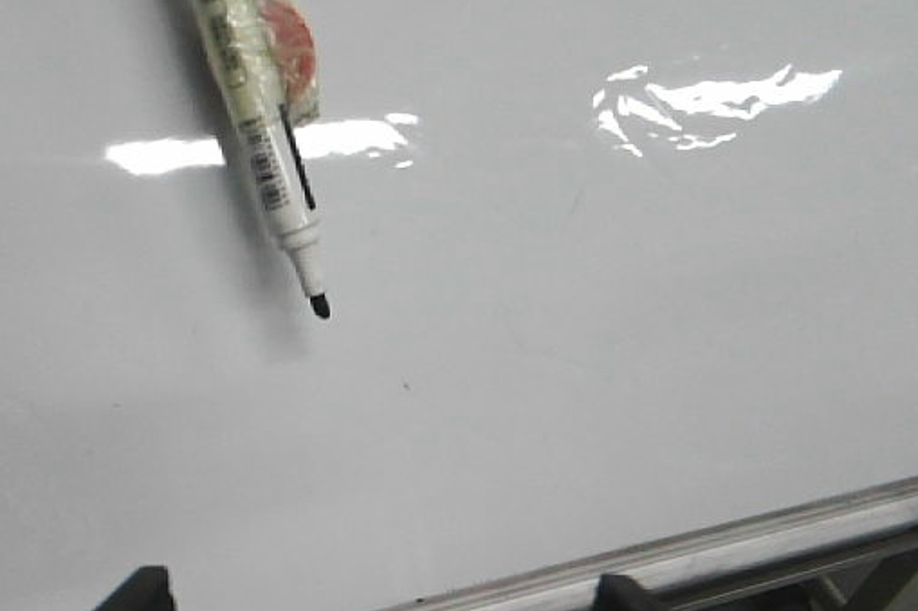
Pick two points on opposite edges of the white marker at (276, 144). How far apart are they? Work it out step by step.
True size ≈ 1.3 cm
Opposite edges: (246, 155), (294, 139)
Size in the image = √((294 - 246)² + (155 - 139)²) = 51 px
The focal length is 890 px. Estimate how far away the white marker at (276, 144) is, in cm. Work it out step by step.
Distance from the camera = focal length · true size / size in the image = 890 · 1.3 / 51 = 22.7 cm
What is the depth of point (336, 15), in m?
0.258
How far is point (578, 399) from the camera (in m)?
0.308
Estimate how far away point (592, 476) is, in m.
0.316
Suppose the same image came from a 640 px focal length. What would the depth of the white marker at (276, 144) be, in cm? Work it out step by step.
Distance from the camera = focal length · true size / size in the image = 640 · 1.3 / 51 = 16.3 cm
